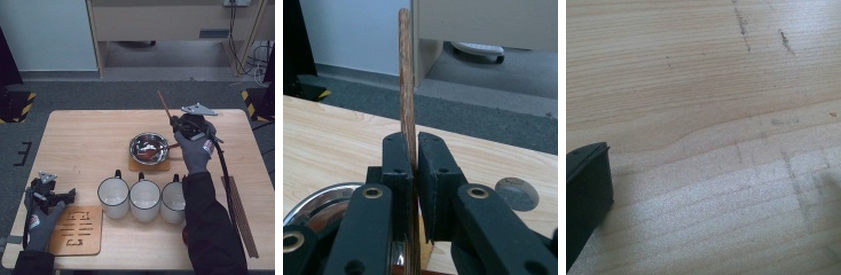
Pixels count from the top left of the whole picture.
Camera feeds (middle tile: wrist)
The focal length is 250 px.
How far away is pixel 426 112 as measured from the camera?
1421 millimetres

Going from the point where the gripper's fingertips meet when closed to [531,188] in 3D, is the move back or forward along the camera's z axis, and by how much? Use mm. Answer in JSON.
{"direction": "forward", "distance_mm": 216}

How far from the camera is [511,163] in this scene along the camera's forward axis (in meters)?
0.357

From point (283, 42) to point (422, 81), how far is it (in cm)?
86.1

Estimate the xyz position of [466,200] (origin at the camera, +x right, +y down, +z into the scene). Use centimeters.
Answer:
(1.2, 1.6, 6.8)

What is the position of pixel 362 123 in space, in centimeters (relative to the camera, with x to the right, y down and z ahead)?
(-10.0, -2.5, 41.9)

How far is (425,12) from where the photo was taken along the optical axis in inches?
51.09

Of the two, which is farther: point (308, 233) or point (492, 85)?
point (492, 85)

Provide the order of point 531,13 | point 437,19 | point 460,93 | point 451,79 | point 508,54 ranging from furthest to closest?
point 508,54, point 451,79, point 460,93, point 437,19, point 531,13

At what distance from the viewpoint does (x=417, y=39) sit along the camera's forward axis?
4.625 ft

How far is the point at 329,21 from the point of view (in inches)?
59.14

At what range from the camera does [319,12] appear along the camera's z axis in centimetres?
148.0

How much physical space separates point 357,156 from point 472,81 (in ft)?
4.665

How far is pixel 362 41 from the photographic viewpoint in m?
1.527

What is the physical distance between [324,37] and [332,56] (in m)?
0.140

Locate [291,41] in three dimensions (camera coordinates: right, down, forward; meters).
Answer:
(-0.711, -0.530, 1.291)

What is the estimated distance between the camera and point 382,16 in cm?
137.0

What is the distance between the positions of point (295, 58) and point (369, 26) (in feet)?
1.557

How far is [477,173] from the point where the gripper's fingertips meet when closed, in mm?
247

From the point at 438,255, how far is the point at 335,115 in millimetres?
293

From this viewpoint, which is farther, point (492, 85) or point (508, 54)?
point (508, 54)

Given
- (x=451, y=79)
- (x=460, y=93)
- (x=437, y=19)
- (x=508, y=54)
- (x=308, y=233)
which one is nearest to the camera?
(x=308, y=233)

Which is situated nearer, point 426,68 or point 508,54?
point 426,68

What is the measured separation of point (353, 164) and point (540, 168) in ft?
0.833

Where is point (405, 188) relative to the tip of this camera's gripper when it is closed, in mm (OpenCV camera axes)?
(0, 9, -36)

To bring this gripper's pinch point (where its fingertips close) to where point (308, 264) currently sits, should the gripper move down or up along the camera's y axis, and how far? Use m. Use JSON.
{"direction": "down", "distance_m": 0.019}

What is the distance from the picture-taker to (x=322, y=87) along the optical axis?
5.327ft
